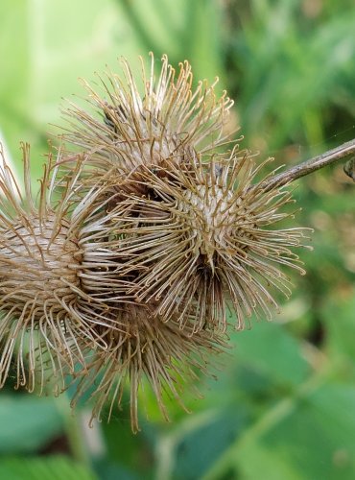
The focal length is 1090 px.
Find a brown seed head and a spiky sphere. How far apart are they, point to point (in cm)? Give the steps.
Brown seed head: pixel (145, 359), depth ≈ 18.1 cm
Spiky sphere: pixel (206, 242), depth ≈ 16.7 cm
Difference in the image plane ≈ 2.2 cm
Depth difference = 18.1 − 16.7 = 1.4 cm
Distance = √(difference in the image plane² + depth difference²) = √(2.2² + 1.4²) = 2.6 cm
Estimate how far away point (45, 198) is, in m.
0.174
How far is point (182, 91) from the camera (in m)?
0.181
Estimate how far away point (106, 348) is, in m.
0.171
